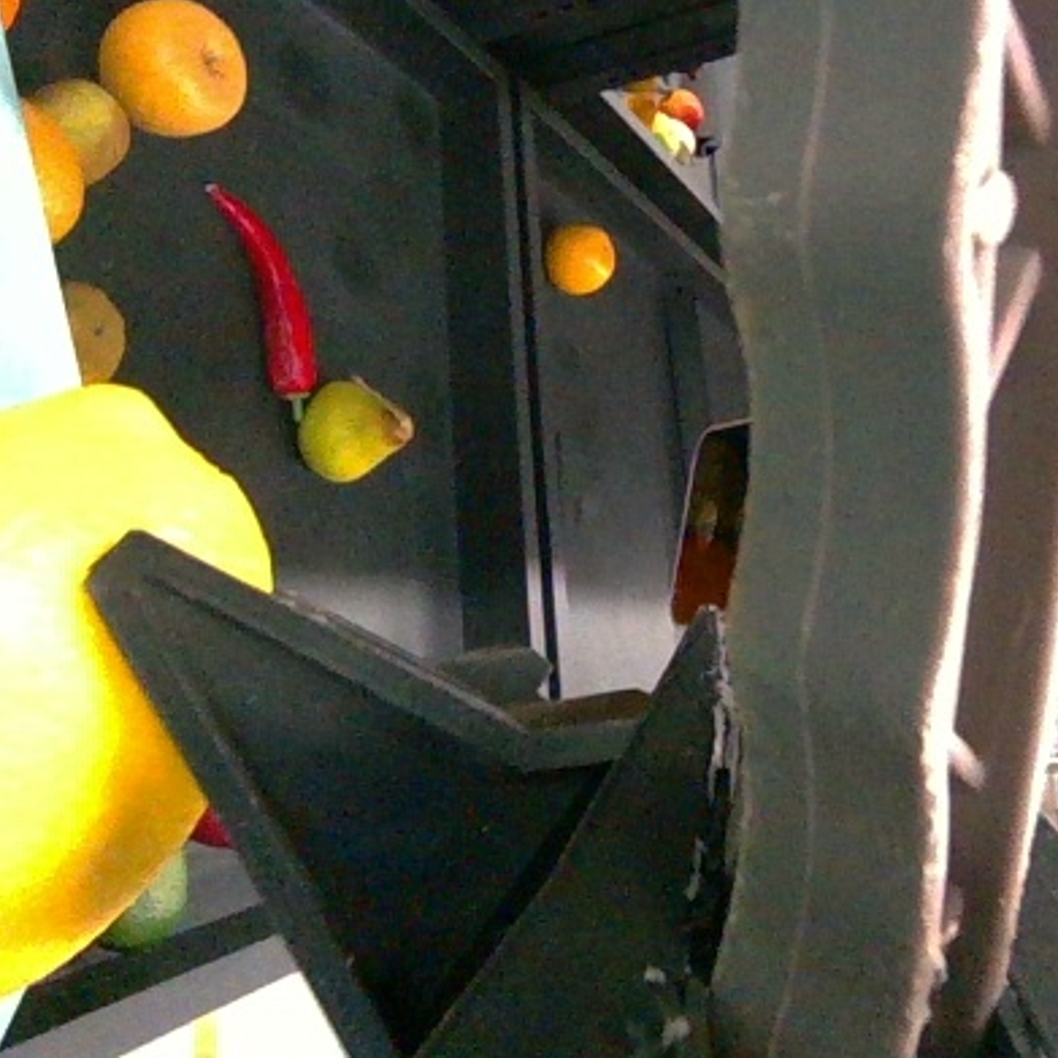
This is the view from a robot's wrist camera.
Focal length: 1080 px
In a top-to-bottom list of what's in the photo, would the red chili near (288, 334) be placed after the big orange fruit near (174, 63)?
Yes.
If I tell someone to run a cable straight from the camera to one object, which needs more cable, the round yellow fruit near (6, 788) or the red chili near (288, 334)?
The red chili.
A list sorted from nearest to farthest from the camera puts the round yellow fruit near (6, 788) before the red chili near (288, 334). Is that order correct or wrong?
Correct.
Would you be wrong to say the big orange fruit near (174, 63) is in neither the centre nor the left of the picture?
Yes.
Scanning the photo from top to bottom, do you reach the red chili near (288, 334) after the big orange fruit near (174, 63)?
Yes.
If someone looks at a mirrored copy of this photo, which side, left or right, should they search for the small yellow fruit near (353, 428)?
Right.
